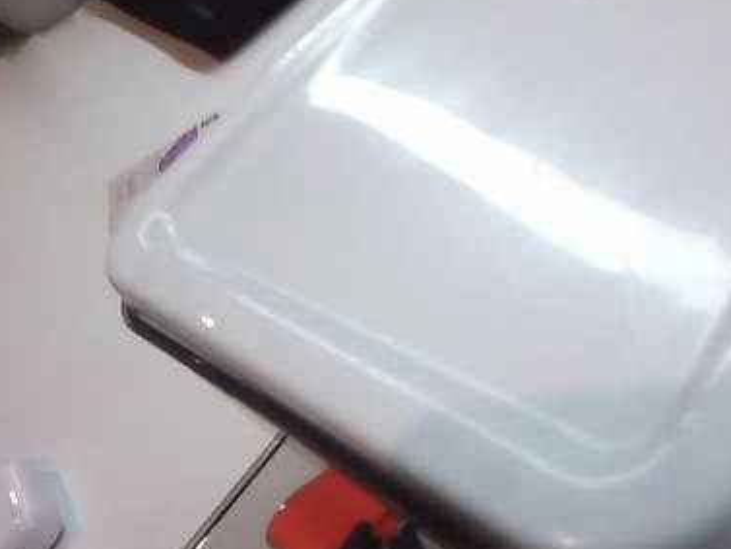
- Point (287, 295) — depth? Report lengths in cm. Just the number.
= 13.0
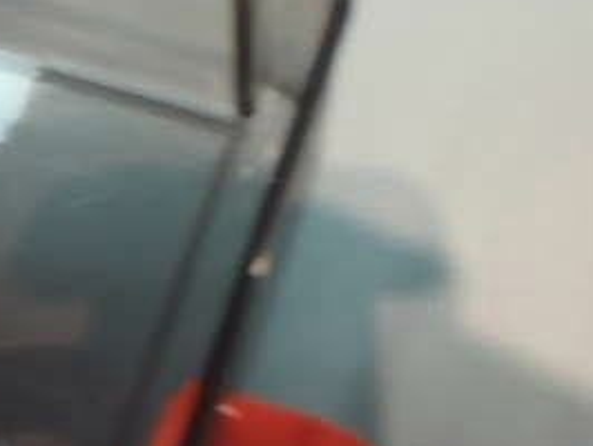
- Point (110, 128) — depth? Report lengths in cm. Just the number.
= 22.2
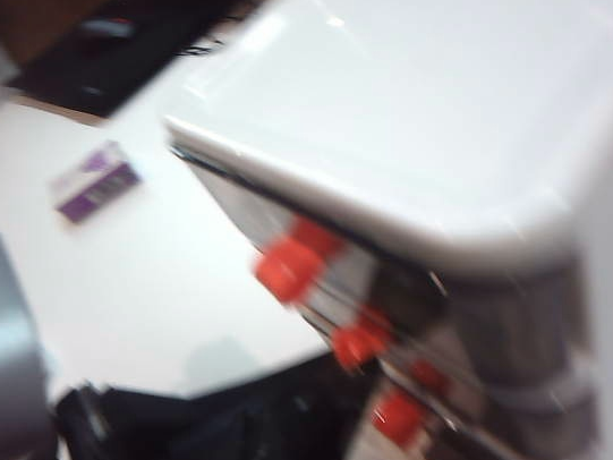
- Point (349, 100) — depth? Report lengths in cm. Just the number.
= 12.7
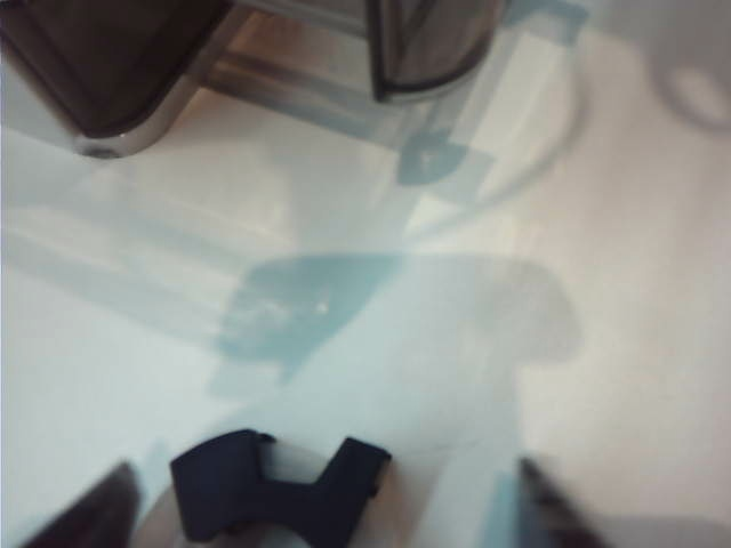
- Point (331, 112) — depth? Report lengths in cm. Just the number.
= 15.4
